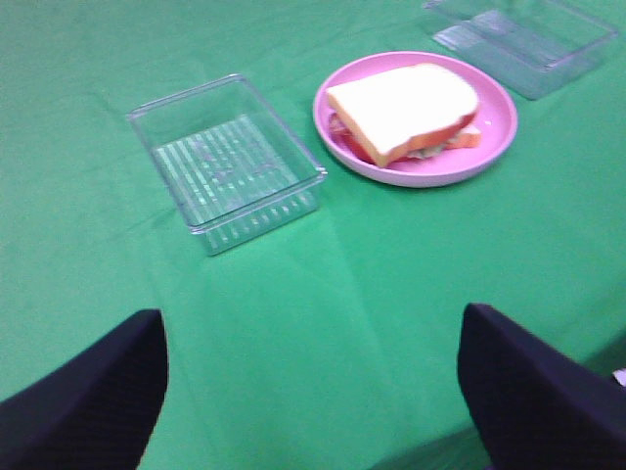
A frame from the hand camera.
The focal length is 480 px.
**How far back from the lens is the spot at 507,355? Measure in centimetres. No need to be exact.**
10 cm

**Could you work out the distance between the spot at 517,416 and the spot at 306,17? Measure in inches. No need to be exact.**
28 in

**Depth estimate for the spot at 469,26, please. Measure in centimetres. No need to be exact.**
67 cm

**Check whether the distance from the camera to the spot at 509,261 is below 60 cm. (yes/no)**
yes

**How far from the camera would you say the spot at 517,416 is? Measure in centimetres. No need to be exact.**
9 cm

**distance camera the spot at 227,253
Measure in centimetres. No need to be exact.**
44 cm

